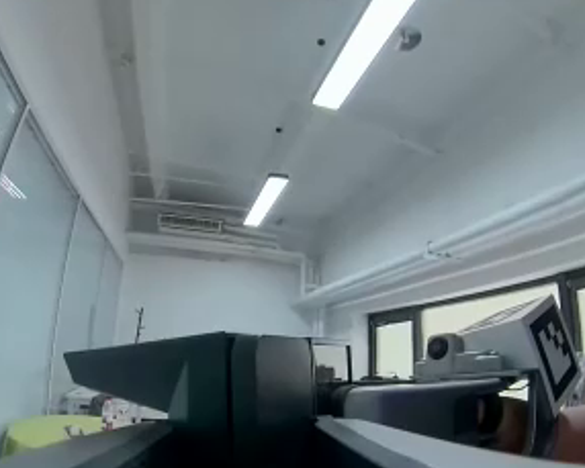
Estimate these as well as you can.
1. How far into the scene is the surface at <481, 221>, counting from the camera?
1.83 metres
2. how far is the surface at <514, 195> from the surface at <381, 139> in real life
1.30 metres
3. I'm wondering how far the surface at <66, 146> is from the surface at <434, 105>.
2.83 metres
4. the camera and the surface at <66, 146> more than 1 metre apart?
Yes
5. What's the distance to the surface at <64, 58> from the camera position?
1.41 metres
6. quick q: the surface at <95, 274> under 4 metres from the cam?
Yes
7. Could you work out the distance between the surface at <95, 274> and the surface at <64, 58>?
1.93 metres
